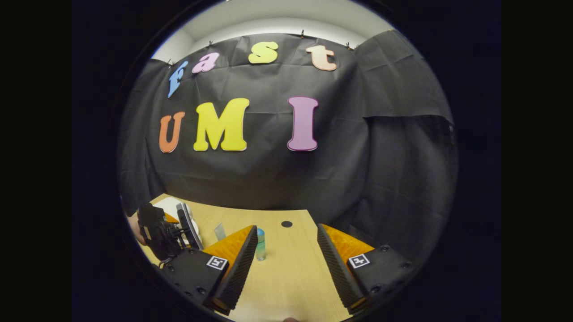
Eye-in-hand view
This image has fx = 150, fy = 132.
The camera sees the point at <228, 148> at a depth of 28.3 inches.
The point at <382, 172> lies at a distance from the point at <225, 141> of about 38.1 inches.
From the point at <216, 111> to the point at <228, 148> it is 10.6 inches.
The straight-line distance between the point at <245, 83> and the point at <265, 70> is 6.4 inches.
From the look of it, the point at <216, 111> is 27.0 inches from the camera.
